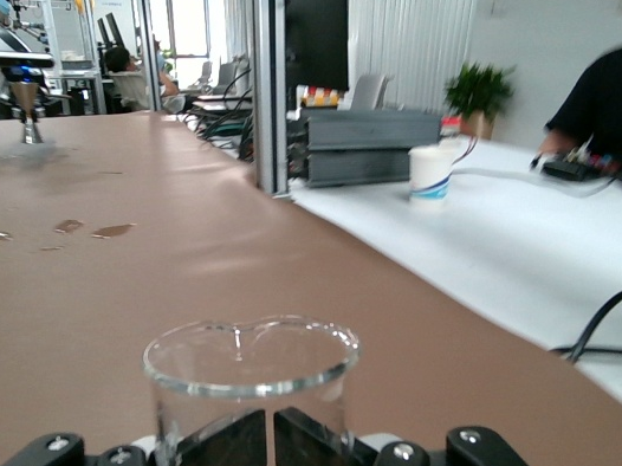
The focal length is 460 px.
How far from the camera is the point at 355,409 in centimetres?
29.5

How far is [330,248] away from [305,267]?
58 mm

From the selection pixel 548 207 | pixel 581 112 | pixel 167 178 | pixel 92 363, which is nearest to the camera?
pixel 92 363

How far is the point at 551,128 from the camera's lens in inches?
46.09

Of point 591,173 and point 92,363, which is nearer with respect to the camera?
point 92,363

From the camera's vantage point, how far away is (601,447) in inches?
10.59

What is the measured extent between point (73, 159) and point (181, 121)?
548 millimetres

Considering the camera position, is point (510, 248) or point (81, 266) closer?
point (81, 266)

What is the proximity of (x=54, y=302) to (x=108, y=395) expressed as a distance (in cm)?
15.7

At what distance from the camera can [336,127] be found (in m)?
0.79

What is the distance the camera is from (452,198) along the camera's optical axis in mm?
767

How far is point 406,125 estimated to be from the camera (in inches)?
32.00

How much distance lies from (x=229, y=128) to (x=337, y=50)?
1.282 ft

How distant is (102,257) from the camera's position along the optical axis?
0.51 m

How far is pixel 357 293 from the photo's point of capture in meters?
0.44

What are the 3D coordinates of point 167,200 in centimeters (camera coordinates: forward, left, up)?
(70.1, 22.1, 5.0)

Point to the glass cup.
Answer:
(250,394)

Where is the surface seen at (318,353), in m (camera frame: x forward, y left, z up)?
(0.159, -0.003, -0.042)
